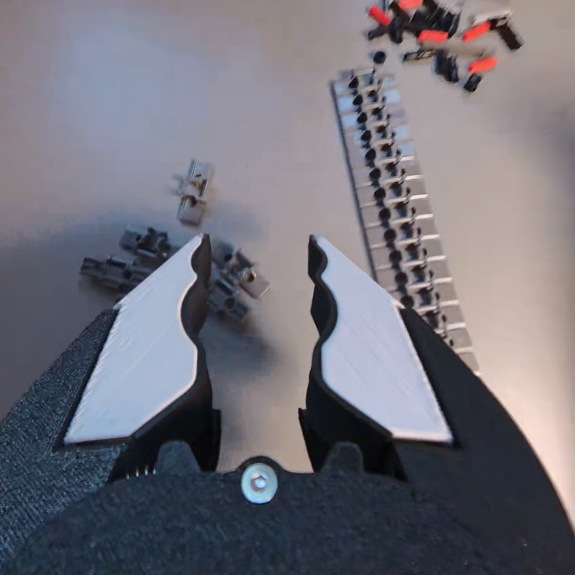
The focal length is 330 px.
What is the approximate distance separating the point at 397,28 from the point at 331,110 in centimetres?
6.7

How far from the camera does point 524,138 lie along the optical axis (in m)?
0.197

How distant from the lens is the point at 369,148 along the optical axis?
189 millimetres

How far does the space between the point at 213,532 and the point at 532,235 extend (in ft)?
0.685

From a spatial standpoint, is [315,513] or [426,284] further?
[426,284]

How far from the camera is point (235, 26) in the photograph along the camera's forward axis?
0.668 feet

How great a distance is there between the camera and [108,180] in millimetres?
184

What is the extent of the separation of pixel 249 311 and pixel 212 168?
0.088 metres

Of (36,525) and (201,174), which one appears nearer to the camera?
(36,525)

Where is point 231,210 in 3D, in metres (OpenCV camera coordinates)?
(-0.033, -0.046, 0.184)

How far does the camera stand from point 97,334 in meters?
0.081

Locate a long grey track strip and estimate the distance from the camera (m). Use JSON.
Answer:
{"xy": [402, 208], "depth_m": 0.186}

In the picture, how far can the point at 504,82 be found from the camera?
20.2 centimetres

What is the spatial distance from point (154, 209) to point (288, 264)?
0.084m

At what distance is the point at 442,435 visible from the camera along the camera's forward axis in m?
0.066

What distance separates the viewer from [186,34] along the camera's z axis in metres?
0.202

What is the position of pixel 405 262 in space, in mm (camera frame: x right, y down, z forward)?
(61, -15, 178)
